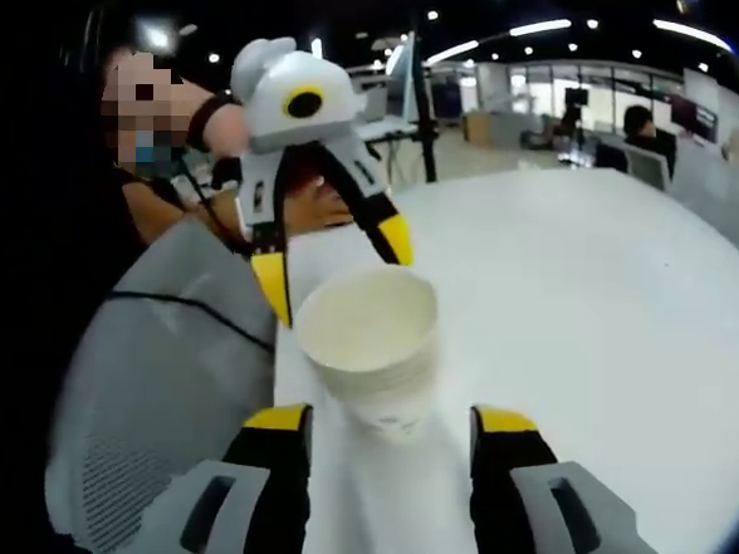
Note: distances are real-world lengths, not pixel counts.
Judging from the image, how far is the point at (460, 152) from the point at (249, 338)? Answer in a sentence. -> The distance from the point at (460, 152) to the point at (249, 338) is 485.1 cm.
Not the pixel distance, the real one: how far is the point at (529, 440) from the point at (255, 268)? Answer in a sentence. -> The point at (529, 440) and the point at (255, 268) are 16.7 cm apart.
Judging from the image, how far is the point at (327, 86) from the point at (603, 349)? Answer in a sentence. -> The 3D distance between the point at (327, 86) and the point at (603, 349) comes to 32.1 cm.
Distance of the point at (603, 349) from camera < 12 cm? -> no
